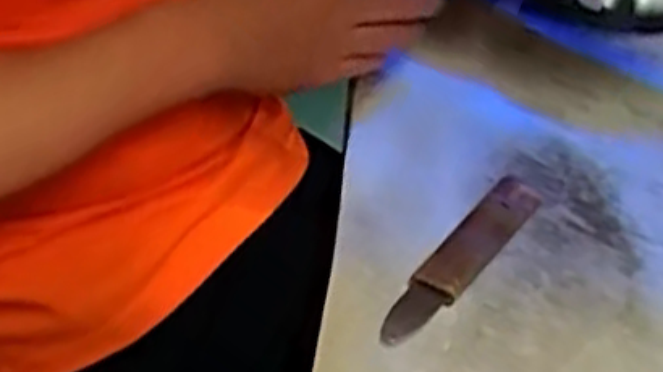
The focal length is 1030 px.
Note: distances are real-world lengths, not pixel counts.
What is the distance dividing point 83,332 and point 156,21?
0.687 ft

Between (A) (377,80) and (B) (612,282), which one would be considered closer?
(B) (612,282)

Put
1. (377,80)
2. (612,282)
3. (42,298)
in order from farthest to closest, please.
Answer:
(377,80), (42,298), (612,282)

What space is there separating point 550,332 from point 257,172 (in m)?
0.267

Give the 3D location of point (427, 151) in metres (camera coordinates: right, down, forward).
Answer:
(0.065, -0.024, 0.698)

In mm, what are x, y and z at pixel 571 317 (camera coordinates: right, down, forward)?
(134, 74, 574)

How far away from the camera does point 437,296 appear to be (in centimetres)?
57.2

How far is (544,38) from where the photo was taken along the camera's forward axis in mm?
774

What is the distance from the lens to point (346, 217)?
0.642m

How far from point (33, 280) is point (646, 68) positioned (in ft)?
1.550

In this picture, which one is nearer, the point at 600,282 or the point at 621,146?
the point at 600,282

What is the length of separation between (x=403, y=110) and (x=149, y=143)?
189mm

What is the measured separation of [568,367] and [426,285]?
0.089m

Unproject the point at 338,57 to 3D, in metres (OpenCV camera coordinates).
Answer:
(0.005, -0.081, 0.647)

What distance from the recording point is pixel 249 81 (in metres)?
0.727

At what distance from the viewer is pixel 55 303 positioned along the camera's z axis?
671mm

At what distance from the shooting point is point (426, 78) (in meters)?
0.751

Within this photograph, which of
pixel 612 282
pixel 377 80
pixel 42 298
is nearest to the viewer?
pixel 612 282

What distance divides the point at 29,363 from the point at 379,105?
0.299 m

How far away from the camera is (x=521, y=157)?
70.4cm

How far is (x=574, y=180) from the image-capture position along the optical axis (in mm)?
682

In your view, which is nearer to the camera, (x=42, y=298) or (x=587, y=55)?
(x=42, y=298)

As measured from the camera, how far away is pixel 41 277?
2.227ft
